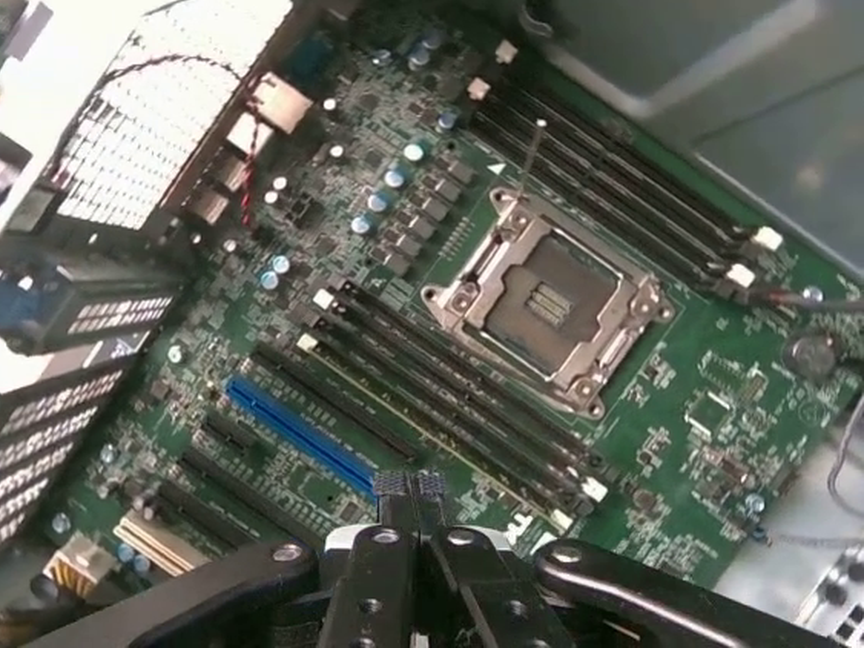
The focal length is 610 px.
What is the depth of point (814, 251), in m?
0.282
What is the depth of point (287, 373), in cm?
27.9
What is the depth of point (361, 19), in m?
0.285
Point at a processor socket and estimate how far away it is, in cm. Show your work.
Pixel: (545, 303)
Endpoints: (474, 253), (623, 356)
Size in pixels = sqrt((623 - 474)^2 + (356 - 253)^2) = 181 px
True size ≈ 8.4 cm
Depth = focal length * true size / size in pixels = 610 * 8.4 / 181 = 28.3 cm
